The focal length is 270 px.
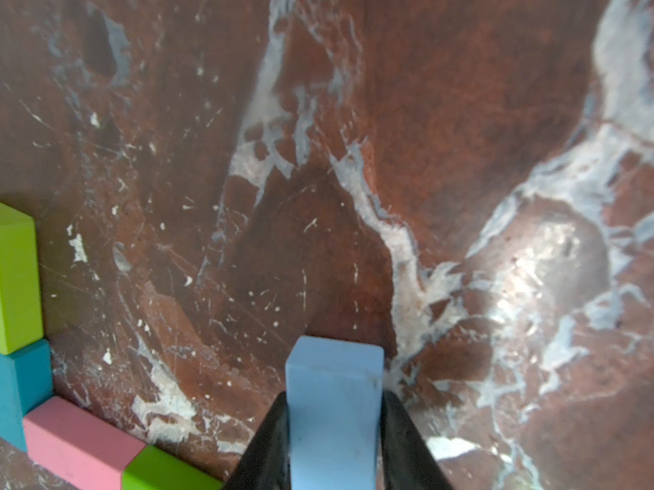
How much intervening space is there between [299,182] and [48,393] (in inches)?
6.97

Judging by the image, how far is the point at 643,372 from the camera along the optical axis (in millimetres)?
70

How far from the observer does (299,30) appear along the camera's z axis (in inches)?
2.90

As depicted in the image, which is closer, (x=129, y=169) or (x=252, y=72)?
(x=252, y=72)

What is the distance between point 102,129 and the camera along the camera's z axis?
0.100m

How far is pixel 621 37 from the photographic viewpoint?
5.6cm

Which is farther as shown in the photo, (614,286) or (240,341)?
(240,341)

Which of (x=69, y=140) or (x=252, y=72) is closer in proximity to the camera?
(x=252, y=72)

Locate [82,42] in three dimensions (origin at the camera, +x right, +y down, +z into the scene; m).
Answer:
(-0.081, -0.063, 0.094)

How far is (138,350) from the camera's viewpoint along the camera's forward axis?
12.5 centimetres

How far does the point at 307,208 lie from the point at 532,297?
0.068 m

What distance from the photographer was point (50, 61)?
0.326ft

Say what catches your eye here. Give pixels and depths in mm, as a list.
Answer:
- light blue block [333, 407]: 82 mm

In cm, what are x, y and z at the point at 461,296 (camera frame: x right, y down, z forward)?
(3.9, 1.4, 7.9)

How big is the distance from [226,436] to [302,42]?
0.144 metres

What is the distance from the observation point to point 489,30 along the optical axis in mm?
62

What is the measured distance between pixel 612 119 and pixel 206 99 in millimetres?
105

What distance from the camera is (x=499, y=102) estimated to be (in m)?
0.065
